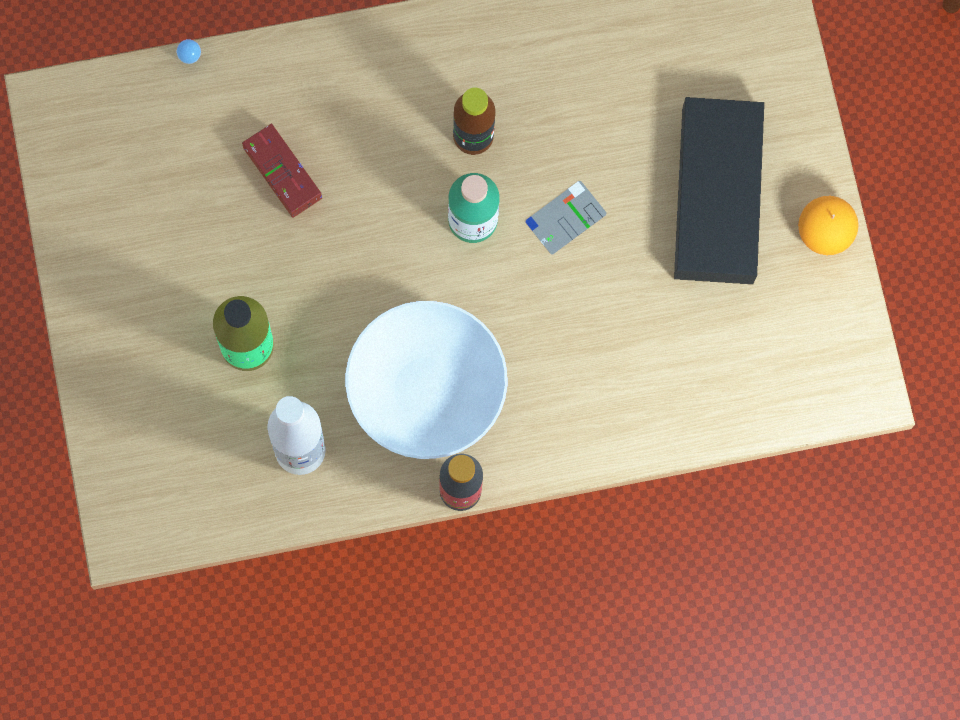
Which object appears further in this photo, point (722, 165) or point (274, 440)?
point (722, 165)

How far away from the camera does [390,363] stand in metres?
3.093

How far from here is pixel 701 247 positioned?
10.152 ft

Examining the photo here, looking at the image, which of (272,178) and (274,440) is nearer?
(274,440)

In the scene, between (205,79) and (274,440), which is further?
(205,79)

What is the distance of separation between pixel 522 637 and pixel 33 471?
766mm

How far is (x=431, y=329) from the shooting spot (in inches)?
121.68

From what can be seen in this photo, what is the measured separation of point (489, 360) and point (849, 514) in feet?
3.226

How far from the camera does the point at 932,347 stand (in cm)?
392.2

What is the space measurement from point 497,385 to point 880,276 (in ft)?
3.527

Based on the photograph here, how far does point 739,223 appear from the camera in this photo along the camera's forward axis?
10.177ft

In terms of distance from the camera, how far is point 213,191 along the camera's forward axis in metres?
3.145

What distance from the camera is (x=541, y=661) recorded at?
149.80 inches

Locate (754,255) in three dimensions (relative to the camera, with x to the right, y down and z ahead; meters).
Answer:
(0.327, -0.124, 3.093)

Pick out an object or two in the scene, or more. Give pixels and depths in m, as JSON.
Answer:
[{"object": "card", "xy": [565, 217], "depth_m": 3.144}, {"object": "box", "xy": [282, 170], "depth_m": 3.125}]

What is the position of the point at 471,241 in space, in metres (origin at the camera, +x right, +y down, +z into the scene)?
(-0.010, -0.143, 3.129)

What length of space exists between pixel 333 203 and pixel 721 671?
41.99 inches

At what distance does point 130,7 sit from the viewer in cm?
402.2
